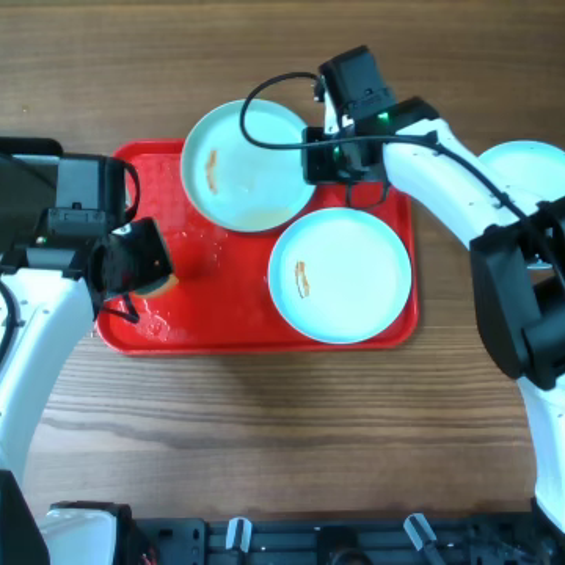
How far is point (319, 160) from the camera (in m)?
0.859
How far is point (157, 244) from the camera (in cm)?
74.8
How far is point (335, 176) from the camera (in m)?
0.866
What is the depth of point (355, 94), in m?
0.744
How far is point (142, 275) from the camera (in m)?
0.750
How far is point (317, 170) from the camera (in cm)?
85.8
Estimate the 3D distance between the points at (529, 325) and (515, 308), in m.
0.023
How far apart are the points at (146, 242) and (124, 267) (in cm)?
7.6
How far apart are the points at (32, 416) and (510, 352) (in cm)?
35.6
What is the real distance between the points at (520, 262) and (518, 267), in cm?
0.4
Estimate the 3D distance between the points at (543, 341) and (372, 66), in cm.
35.2
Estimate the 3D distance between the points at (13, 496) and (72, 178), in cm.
30.1
